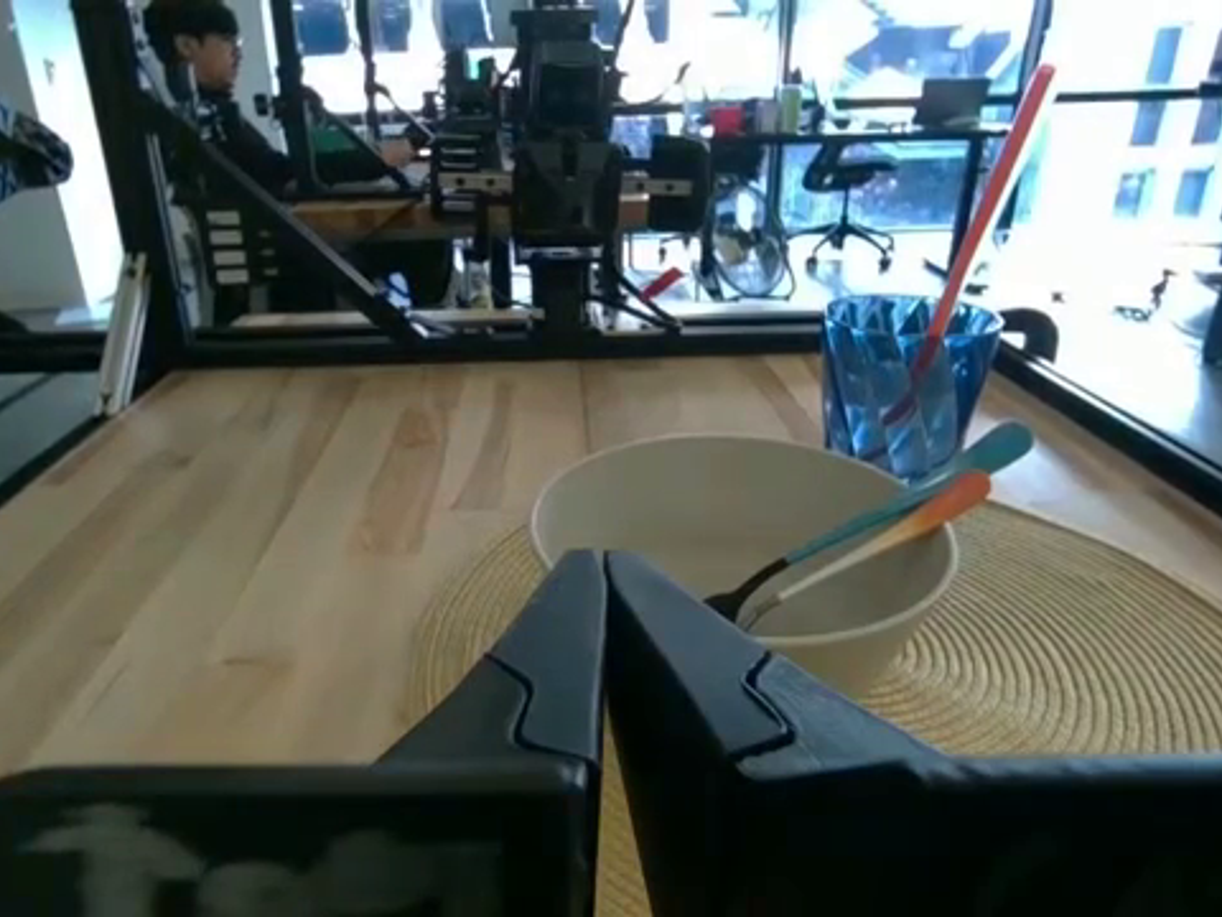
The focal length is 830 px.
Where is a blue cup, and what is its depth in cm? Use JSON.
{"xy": [894, 419], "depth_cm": 42.4}
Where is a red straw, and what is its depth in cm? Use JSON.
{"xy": [1037, 98], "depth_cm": 29.2}
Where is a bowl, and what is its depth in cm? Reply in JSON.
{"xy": [703, 500], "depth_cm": 41.7}
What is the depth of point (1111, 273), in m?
3.911
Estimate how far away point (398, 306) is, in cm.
74.9
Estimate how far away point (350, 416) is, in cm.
64.4
